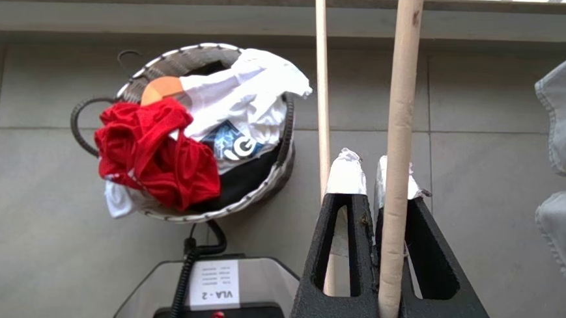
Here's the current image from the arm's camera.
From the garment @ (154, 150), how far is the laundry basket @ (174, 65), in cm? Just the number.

23.6

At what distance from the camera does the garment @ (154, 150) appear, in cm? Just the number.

74.6

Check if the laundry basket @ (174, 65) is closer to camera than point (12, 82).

yes

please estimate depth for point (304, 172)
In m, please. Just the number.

1.147

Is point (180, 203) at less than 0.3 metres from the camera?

no

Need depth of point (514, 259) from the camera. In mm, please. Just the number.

1040

